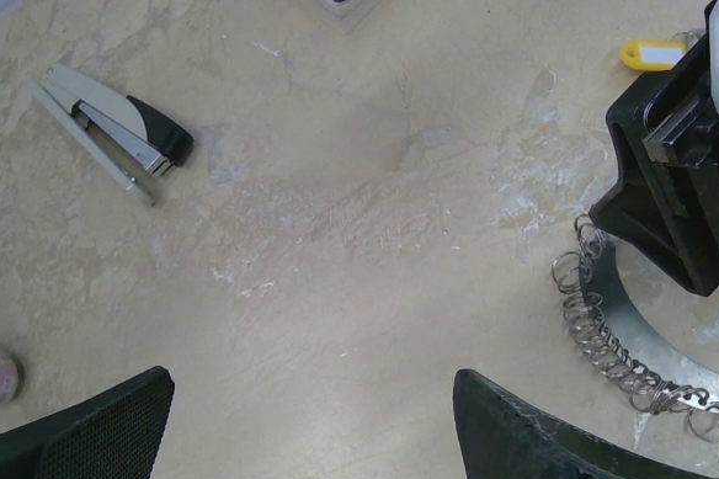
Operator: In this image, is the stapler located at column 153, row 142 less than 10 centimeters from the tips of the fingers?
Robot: no
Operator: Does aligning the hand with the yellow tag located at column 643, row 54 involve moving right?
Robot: yes
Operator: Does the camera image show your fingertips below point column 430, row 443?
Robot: No.
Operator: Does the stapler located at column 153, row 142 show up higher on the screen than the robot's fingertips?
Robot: Yes.
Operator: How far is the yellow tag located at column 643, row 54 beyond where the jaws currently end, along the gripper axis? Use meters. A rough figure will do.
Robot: Roughly 0.24 meters ahead of the tips.
